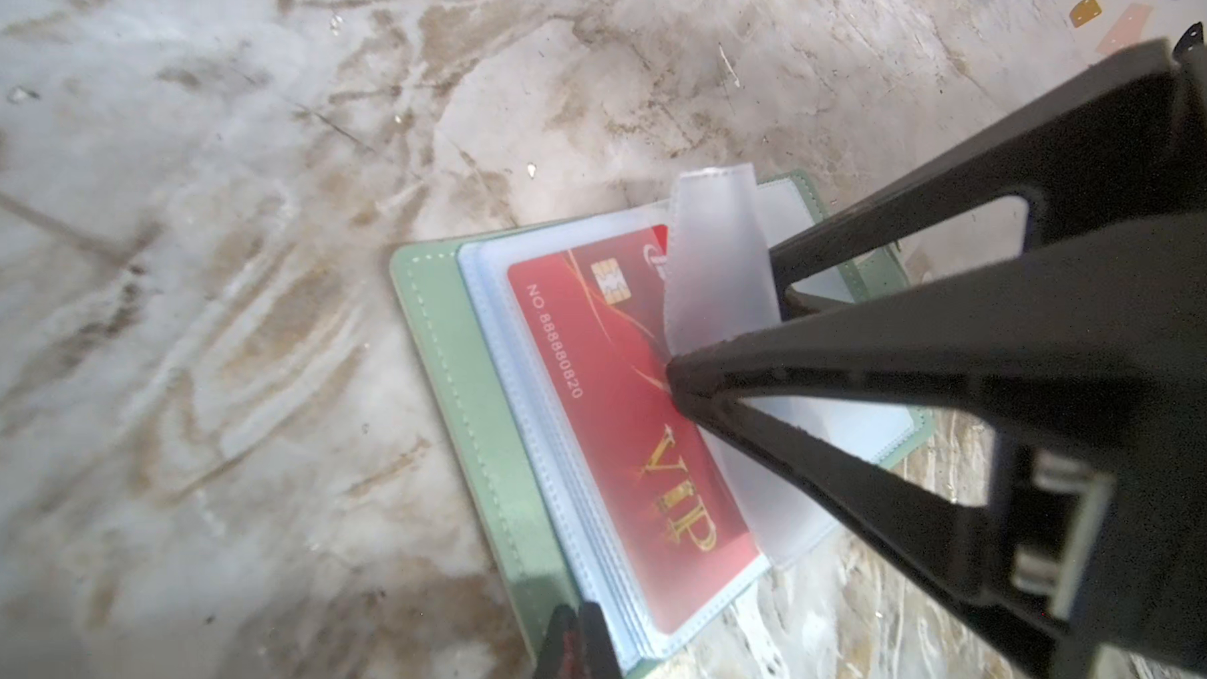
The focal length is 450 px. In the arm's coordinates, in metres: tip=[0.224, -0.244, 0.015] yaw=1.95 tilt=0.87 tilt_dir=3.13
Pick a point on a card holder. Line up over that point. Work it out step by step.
Card holder: at (455, 371)
Going straight down, the gripper lands at: (557, 634)
Gap right in the image ~ -0.028 m
Gap up in the image ~ 0.052 m
Image right, in the arm's axes = (cos(yaw), sin(yaw)) = (cos(1.95), sin(1.95)) = (-0.370, 0.929)
Image up, in the arm's axes = (-sin(yaw), cos(yaw)) = (-0.929, -0.370)
Move = gap right * image right + gap up * image up = -0.028 * (-0.370, 0.929) + 0.052 * (-0.929, -0.370) = (-0.038, -0.045) m
New position = tip + move = (0.224, -0.244) + (-0.038, -0.045) = (0.186, -0.289) m
Length of the move = sqrt((-0.038)**2 + (-0.045)**2) = 0.059 m
Lined up before the move (within 0.02 m)? 0.059 >= 0.02, so no
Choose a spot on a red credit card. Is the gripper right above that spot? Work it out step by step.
Red credit card: at (608, 408)
Going straight down, the gripper lands at: (557, 634)
Gap right in the image ~ 0.008 m
Gap up in the image ~ 0.046 m
Image right, in the arm's axes = (cos(yaw), sin(yaw)) = (cos(1.95), sin(1.95)) = (-0.370, 0.929)
Image up, in the arm's axes = (-sin(yaw), cos(yaw)) = (-0.929, -0.370)
Move = gap right * image right + gap up * image up = 0.008 * (-0.370, 0.929) + 0.046 * (-0.929, -0.370) = (-0.046, -0.010) m
New position = tip + move = (0.224, -0.244) + (-0.046, -0.010) = (0.178, -0.254) m
Length of the move = sqrt((-0.046)**2 + (-0.010)**2) = 0.047 m
Lined up (within 0.02 m)? 0.047 >= 0.02, so no
